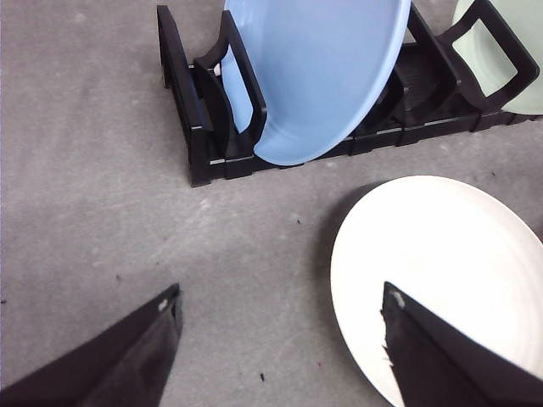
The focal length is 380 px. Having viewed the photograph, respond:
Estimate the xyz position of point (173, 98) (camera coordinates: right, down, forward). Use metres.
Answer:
(-0.103, -0.098, 0.365)

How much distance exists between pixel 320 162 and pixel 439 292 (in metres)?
0.154

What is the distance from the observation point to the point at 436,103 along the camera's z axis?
1.175 ft

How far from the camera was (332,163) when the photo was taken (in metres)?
0.368

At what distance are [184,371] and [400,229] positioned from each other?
208mm

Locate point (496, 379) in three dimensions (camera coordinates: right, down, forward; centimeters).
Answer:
(4.2, 3.5, 7.6)

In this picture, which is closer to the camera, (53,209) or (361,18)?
(361,18)

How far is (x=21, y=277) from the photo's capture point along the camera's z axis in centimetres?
27.0

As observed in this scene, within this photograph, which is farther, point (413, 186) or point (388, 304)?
point (413, 186)

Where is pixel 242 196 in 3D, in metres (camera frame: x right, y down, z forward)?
(-0.035, -0.006, 0.333)

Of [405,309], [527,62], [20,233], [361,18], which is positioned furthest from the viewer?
[527,62]

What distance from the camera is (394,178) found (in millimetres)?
374

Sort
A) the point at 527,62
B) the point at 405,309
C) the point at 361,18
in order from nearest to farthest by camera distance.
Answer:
the point at 405,309 < the point at 361,18 < the point at 527,62

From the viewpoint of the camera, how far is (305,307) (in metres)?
0.301

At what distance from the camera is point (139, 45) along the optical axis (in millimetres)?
384

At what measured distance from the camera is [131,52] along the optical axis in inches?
14.86

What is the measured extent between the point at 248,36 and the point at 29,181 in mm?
217

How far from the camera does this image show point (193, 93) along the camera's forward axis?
272mm

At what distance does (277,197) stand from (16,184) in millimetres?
204

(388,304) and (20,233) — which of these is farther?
(20,233)

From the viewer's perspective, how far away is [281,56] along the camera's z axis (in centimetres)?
33.3

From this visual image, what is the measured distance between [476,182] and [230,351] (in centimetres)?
28.8

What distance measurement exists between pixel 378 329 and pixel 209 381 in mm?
130
